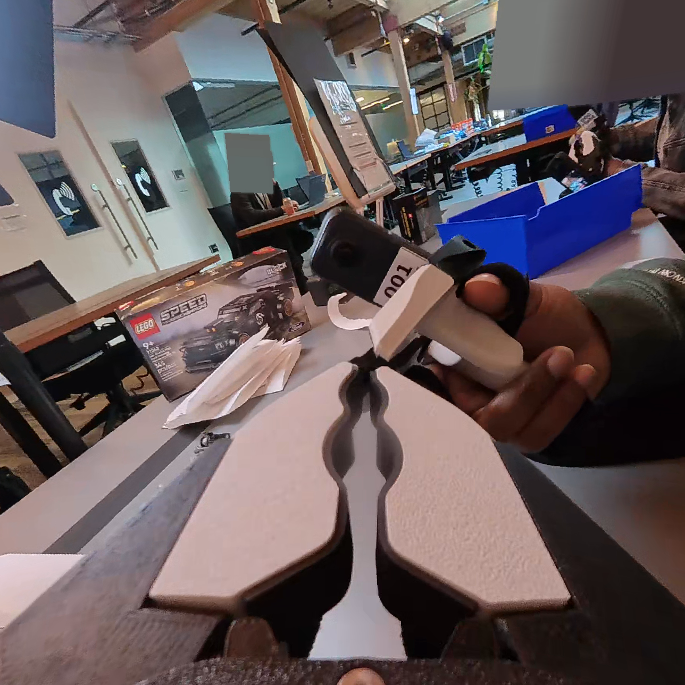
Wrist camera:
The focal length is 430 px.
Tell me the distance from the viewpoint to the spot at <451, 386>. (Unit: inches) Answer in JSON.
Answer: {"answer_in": 8.9}
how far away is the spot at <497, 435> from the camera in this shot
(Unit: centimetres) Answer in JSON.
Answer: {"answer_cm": 20.7}
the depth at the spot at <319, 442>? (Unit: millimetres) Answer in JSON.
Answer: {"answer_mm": 92}
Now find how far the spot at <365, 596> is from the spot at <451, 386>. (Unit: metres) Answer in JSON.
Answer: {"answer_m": 0.138}
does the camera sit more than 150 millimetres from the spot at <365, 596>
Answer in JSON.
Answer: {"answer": true}
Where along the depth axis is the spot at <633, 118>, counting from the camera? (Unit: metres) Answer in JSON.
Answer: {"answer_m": 1.342}
